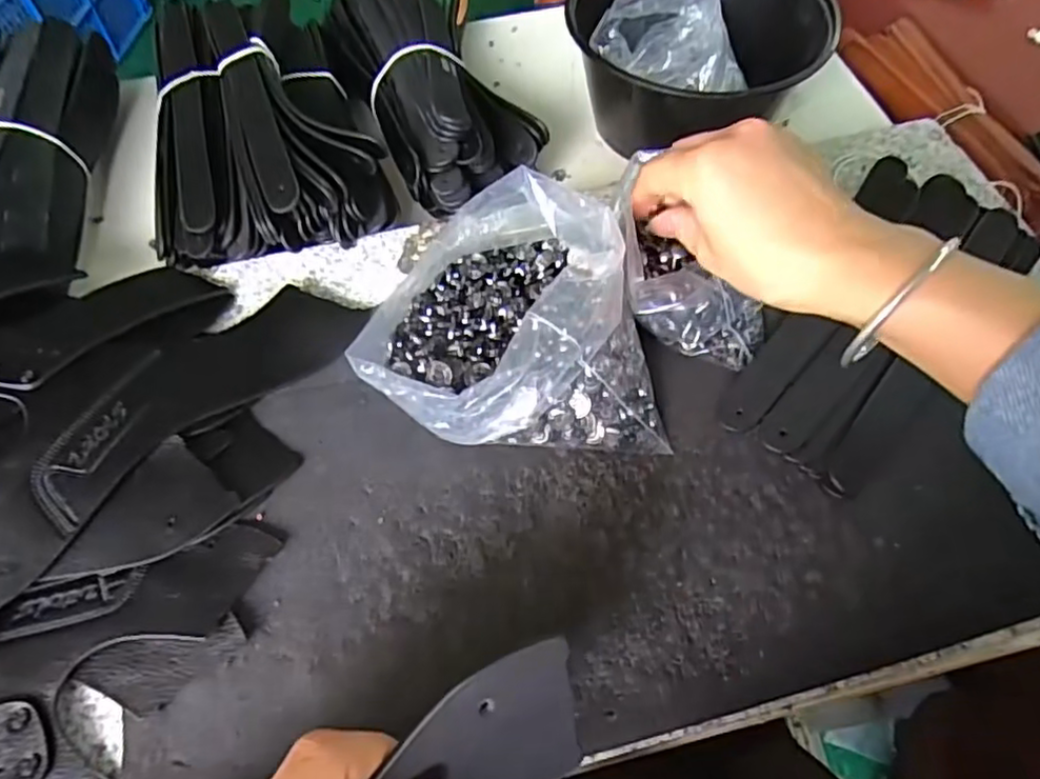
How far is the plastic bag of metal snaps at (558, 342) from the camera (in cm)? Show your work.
Edge pixels: (345, 355), (645, 355)
Real size ≈ 14.3 cm
Apparent size = 645 - 345 = 300 px
Focal length ≈ 670 px
Depth = focal length · real size / apparent size = 670 · 14.3 / 300 = 31.9 cm
